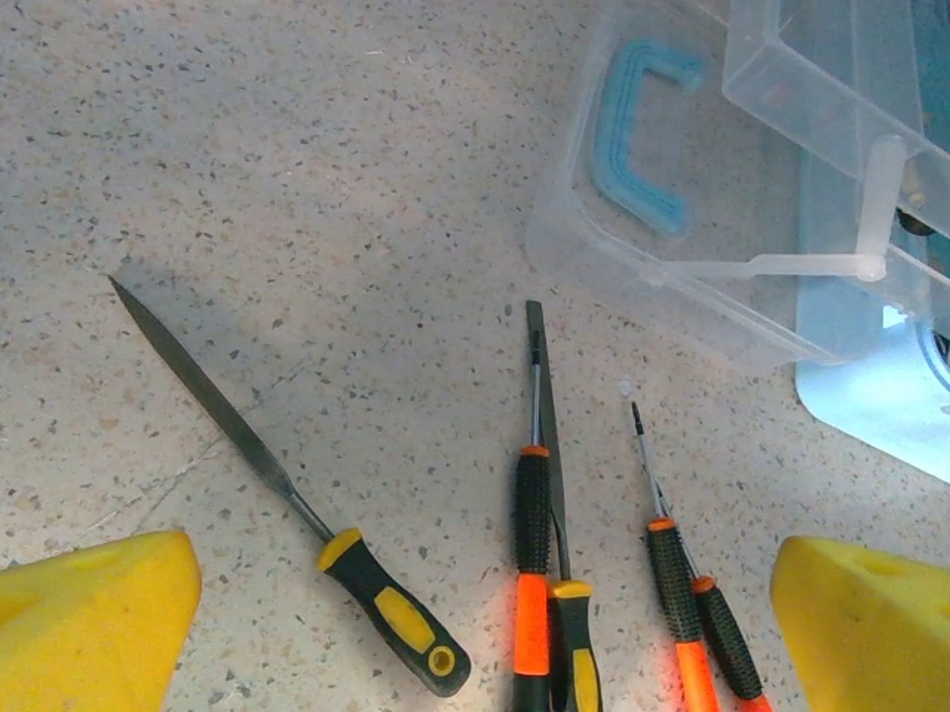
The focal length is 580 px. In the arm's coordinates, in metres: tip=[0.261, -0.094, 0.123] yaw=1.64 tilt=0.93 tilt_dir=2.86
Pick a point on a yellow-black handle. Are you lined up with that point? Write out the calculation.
Yellow-black handle: pixel (404, 622)
Where the gripper would land, going straight down: (349, 574)
Error right in the image ≈ 0.017 m
Error up in the image ≈ -0.013 m
Image right, in the arm's axes = (cos(yaw), sin(yaw)) = (cos(1.64), sin(1.64)) = (-0.069, 0.998)
Image up, in the arm's axes = (-sin(yaw), cos(yaw)) = (-0.998, -0.069)
Move = error right × image right + error up × image up = 0.017 × (-0.069, 0.998) + (-0.013) × (-0.998, -0.069) = (0.012, 0.018) m
New position = tip + move = (0.261, -0.094) + (0.012, 0.018) = (0.273, -0.076) m
Length of the move = √(0.012² + 0.018²) = 0.022 m
Lined up (within 0.02 m)? 0.022 ≥ 0.02, so no
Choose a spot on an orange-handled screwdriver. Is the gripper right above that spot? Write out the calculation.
Orange-handled screwdriver: pixel (532, 488)
Where the gripper would land, going straight down: (349, 574)
Error right in the image ≈ 0.065 m
Error up in the image ≈ 0.032 m
Image right, in the arm's axes = (cos(yaw), sin(yaw)) = (cos(1.64), sin(1.64)) = (-0.069, 0.998)
Image up, in the arm's axes = (-sin(yaw), cos(yaw)) = (-0.998, -0.069)
Move = error right × image right + error up × image up = 0.065 × (-0.069, 0.998) + 0.032 × (-0.998, -0.069) = (-0.036, 0.063) m
New position = tip + move = (0.261, -0.094) + (-0.036, 0.063) = (0.225, -0.031) m
Length of the move = √((-0.036)² + 0.063²) = 0.073 m
Lined up (within 0.02 m)? 0.073 ≥ 0.02, so no
